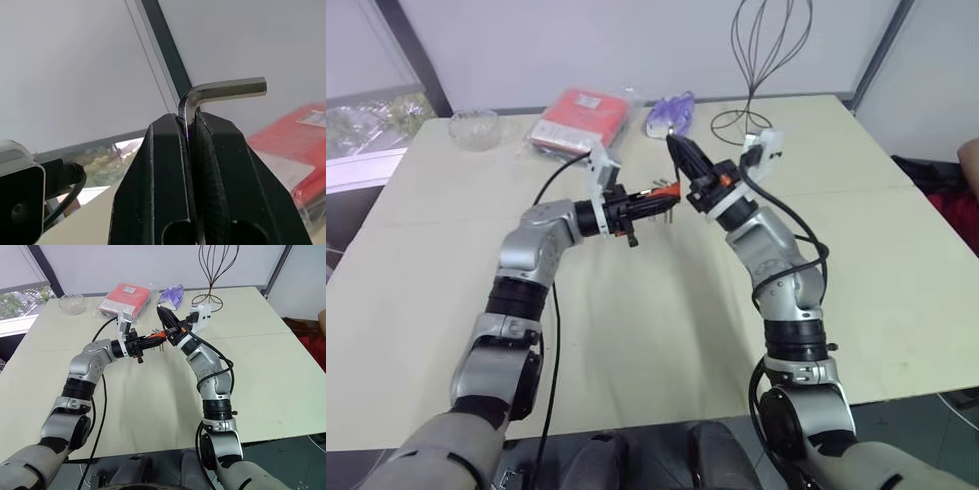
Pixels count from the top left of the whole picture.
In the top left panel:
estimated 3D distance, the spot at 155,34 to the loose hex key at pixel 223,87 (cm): 99.5
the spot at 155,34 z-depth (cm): 105.6
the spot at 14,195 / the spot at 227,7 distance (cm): 80.9
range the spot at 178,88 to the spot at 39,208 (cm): 96.1
